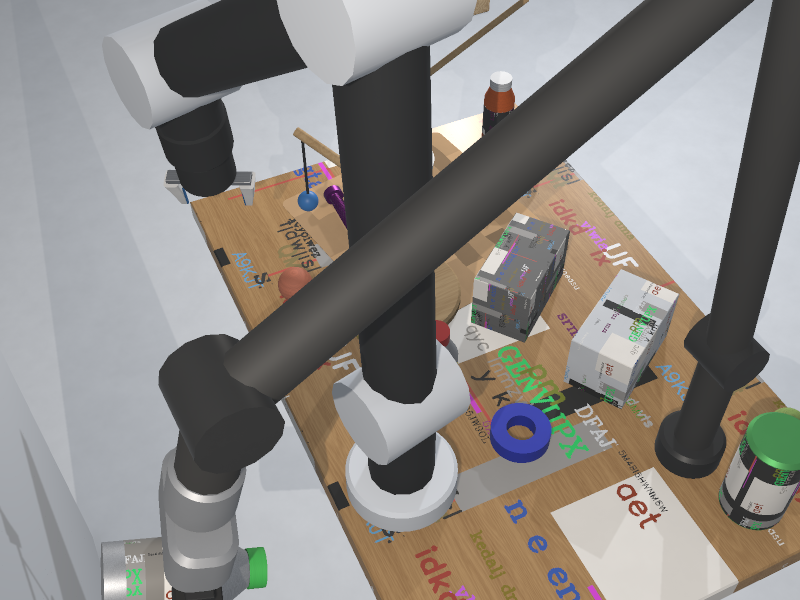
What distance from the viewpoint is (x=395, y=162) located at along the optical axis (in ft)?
2.251

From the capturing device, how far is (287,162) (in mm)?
2481

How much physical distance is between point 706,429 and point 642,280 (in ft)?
0.679

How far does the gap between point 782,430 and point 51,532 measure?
0.873 metres

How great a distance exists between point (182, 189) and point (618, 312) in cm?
50.1

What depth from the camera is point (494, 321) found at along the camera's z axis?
45.94 inches

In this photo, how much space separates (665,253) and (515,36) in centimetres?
92.1

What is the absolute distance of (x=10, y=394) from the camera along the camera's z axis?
132.0 cm

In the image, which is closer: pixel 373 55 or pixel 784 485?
pixel 373 55

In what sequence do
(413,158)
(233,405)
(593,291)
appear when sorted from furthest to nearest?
1. (593,291)
2. (413,158)
3. (233,405)

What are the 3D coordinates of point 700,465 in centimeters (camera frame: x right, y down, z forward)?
(31.2, 17.2, 102.1)

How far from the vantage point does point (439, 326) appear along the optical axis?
1029mm

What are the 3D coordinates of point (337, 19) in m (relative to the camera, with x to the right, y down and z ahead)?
(-0.037, -0.167, 0.586)

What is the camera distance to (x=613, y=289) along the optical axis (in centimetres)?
112.3

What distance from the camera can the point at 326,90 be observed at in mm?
2680

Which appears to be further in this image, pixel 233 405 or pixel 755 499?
pixel 755 499

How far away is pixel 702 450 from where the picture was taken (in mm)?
1027
